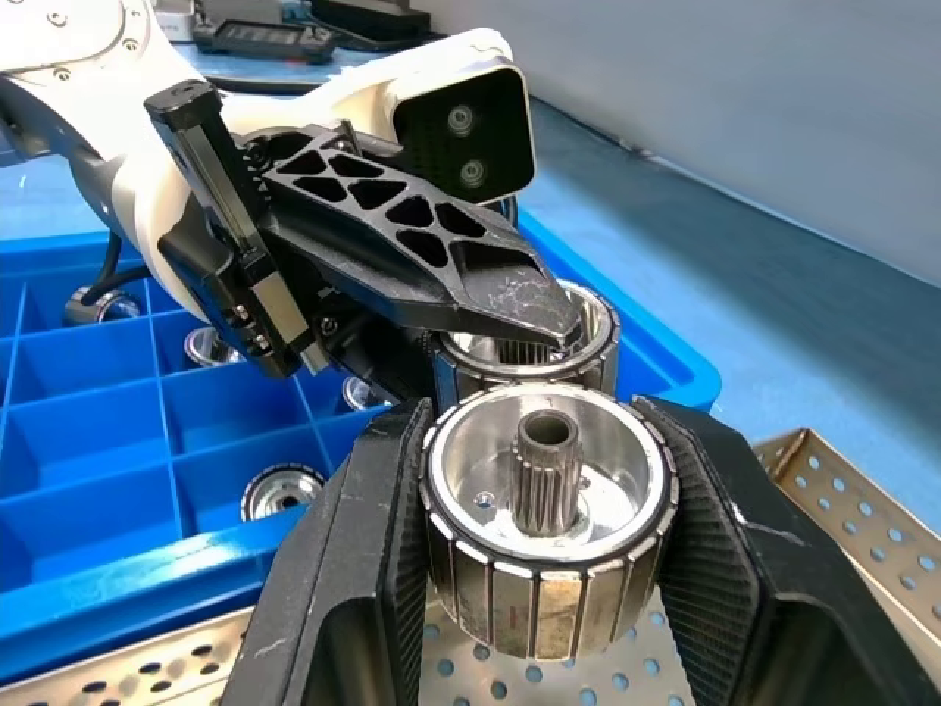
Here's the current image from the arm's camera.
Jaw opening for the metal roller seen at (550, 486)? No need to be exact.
0.03 metres
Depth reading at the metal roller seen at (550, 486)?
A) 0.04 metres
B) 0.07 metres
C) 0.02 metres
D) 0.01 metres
B
